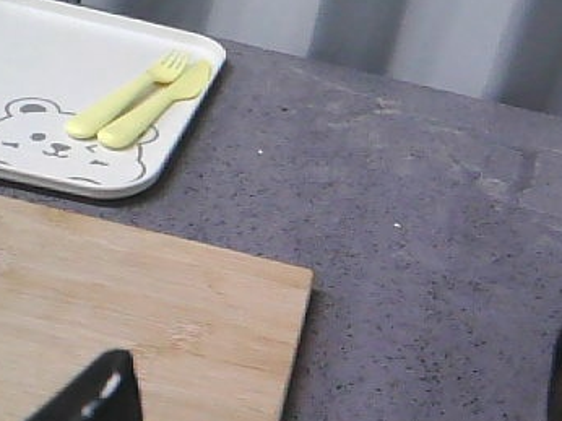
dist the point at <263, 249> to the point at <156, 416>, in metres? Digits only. 0.155
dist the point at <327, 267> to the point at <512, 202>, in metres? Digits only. 0.177
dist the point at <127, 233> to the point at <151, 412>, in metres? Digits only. 0.125
